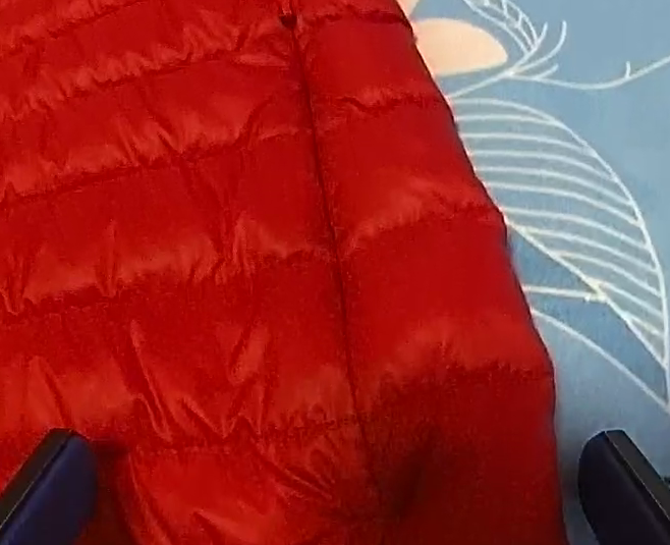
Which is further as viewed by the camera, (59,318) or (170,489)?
(59,318)

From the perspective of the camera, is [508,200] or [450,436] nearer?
[450,436]

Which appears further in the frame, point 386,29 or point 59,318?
point 386,29

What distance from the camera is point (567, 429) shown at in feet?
0.379

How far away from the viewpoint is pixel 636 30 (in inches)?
6.17

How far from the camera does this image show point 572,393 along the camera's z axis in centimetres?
11.8

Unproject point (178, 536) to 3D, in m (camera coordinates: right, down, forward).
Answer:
(-0.029, 0.048, 0.106)

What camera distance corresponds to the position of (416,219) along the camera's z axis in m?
0.130

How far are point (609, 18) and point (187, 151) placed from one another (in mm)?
125

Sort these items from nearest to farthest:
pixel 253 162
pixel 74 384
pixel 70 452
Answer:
1. pixel 70 452
2. pixel 74 384
3. pixel 253 162

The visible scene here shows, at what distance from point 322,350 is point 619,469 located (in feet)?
0.190

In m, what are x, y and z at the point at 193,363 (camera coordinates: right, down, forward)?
(-0.028, 0.018, 0.121)

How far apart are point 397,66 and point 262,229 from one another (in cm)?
5.6

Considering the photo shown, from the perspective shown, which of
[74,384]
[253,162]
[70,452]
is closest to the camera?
[70,452]

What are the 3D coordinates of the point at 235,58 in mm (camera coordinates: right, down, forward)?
(-27, -58, 163)

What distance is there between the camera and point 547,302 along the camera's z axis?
12.8 centimetres

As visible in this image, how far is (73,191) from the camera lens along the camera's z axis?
0.497 ft

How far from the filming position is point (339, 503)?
0.105 metres

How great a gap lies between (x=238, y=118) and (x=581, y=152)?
0.085 meters

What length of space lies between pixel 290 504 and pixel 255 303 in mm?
41

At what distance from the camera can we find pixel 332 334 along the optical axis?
0.392ft

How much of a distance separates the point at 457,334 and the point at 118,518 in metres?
0.073

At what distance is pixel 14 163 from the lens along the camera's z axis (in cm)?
16.1
